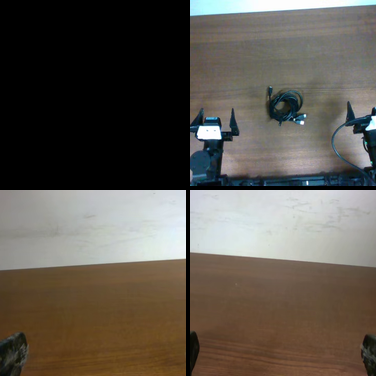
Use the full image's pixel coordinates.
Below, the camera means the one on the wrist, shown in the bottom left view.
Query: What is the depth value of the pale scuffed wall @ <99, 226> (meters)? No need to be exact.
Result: 0.56 m.
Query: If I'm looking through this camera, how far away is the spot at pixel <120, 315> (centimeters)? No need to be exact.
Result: 37 cm.
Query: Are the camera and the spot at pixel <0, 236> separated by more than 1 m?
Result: No.
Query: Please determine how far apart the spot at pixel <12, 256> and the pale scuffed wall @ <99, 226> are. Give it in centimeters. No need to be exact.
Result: 33 cm.
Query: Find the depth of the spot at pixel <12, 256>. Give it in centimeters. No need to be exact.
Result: 64 cm.
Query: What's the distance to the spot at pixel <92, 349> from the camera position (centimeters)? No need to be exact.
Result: 30 cm.
